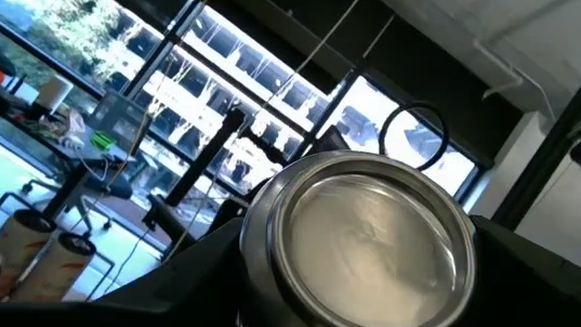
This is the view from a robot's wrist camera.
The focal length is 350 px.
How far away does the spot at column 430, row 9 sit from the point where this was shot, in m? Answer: 3.19 metres
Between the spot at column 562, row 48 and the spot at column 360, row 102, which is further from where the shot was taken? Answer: the spot at column 360, row 102
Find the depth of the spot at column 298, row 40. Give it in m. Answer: 3.46 metres
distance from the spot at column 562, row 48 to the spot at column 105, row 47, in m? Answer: 4.01 metres
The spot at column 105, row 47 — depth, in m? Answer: 3.43 metres
